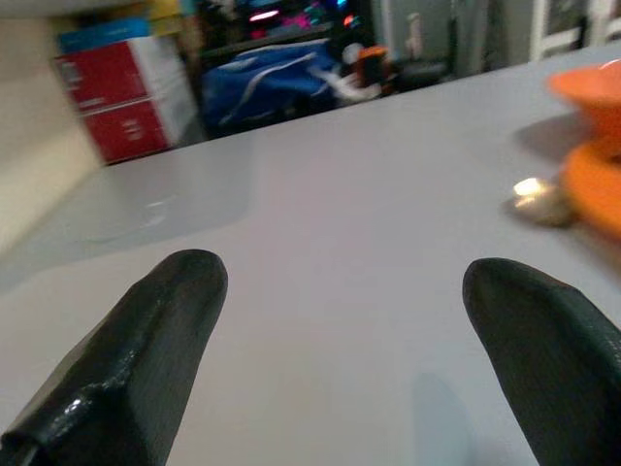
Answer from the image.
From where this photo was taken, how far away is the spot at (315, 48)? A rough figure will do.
0.82 metres
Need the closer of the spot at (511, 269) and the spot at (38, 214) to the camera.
the spot at (511, 269)
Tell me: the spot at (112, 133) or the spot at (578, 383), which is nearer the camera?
the spot at (578, 383)
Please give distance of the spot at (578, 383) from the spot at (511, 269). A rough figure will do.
0.03 metres
